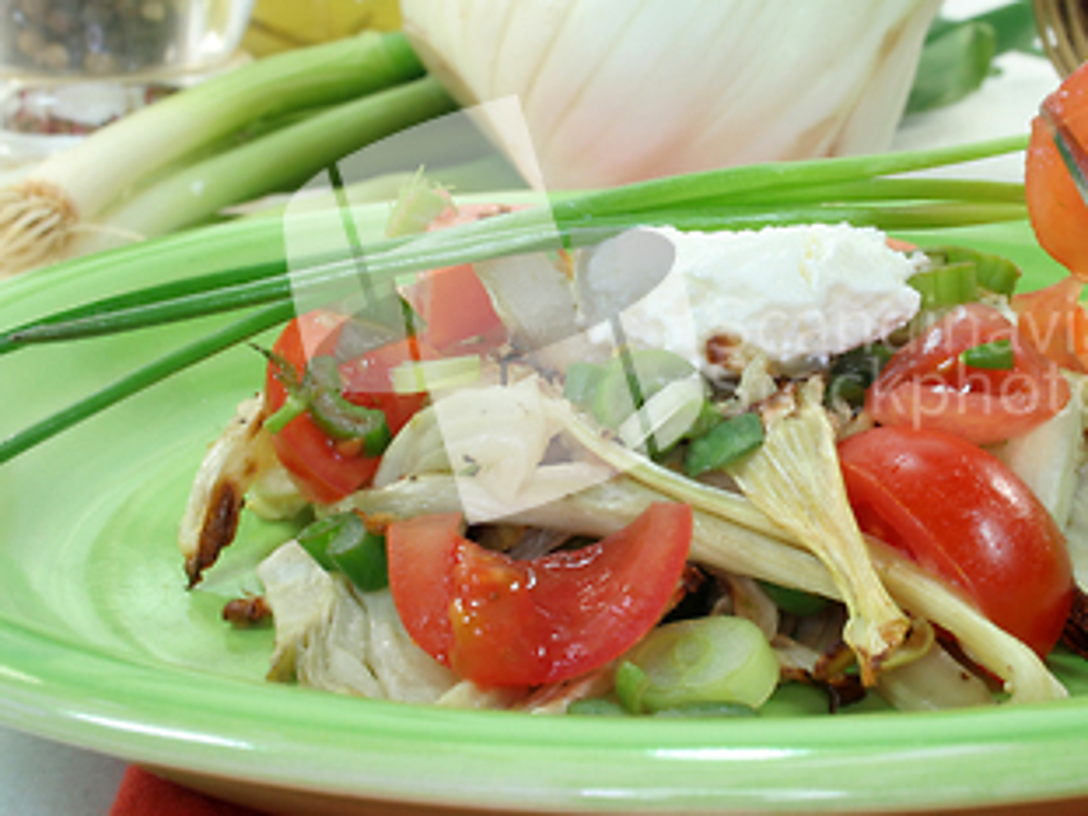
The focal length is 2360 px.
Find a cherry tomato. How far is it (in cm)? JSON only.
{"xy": [533, 597], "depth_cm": 30.5}
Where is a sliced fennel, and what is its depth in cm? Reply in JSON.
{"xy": [823, 523], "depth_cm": 30.8}
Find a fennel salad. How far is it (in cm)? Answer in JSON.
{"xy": [725, 488], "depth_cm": 32.7}
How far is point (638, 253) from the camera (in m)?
0.339
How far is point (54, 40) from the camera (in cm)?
57.8
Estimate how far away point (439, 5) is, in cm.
54.1
